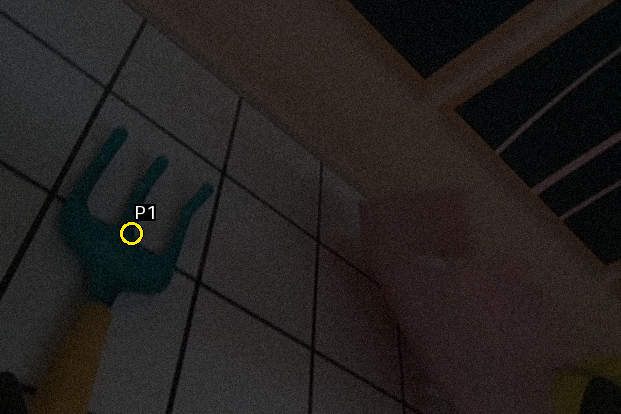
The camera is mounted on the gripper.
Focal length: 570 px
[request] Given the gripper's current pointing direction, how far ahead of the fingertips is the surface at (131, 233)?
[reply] 208 millimeters
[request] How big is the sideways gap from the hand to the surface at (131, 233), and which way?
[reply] 94 millimeters left
